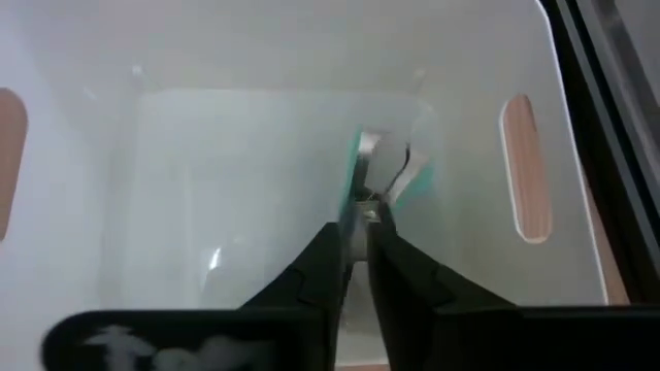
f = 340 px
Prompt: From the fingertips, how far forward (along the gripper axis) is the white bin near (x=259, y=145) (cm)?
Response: 8.0 centimetres from the fingertips.

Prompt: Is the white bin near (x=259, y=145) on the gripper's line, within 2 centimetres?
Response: nope

